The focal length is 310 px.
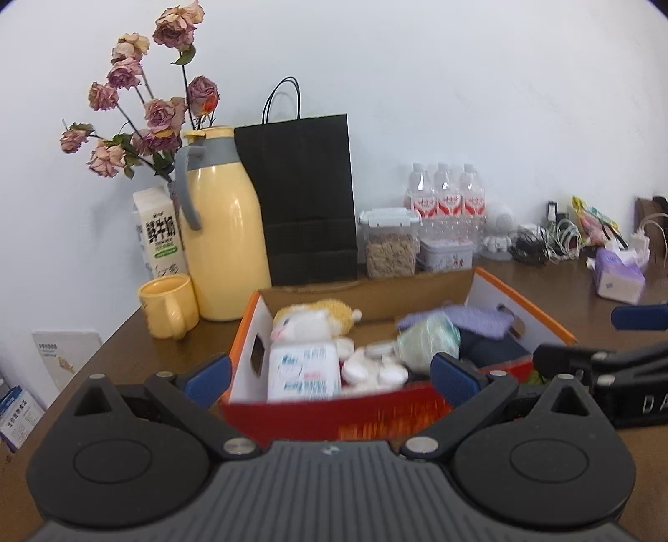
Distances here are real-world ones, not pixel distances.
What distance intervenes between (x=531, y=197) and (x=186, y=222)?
81.3cm

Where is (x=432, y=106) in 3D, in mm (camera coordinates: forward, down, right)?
(616, -397, 233)

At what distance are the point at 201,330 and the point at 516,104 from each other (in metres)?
0.879

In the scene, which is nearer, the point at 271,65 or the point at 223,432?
the point at 223,432

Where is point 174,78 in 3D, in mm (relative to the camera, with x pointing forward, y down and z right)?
(561, -480, -377)

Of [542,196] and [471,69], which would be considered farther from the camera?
[542,196]

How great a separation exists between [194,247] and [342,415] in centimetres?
35.8

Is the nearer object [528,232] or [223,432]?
[223,432]

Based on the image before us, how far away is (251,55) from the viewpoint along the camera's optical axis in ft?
1.834

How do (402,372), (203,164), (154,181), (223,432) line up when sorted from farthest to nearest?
(154,181), (203,164), (402,372), (223,432)

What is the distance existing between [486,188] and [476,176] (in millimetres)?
65

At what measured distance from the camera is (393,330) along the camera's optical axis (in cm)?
42.5

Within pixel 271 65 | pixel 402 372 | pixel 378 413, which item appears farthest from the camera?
pixel 271 65

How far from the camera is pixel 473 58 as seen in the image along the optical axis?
568 mm

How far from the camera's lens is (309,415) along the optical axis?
215 mm

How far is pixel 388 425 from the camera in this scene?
229mm

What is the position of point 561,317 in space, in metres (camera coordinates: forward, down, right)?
(0.399, 0.062, 0.367)

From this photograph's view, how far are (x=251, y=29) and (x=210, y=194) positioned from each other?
18.29 inches

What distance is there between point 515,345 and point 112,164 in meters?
0.665

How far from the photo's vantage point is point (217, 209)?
0.435 metres

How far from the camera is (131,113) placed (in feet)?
1.900

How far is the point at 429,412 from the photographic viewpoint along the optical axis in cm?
22.8

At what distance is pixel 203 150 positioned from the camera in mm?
417
